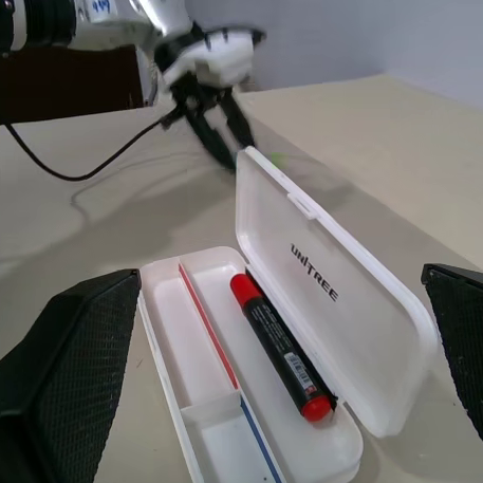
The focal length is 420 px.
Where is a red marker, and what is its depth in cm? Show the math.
Location: (281, 347)
Opposite edges: (268, 355), (294, 338)
Apparent span = √((294 - 268)² + (355 - 338)²) = 31 px
Real span ≈ 2.0 cm
Distance = focal length × real span / apparent span = 420 × 2.0 / 31 = 27.1 cm
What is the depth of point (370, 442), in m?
0.225
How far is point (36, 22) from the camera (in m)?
0.322
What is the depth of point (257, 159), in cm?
28.7
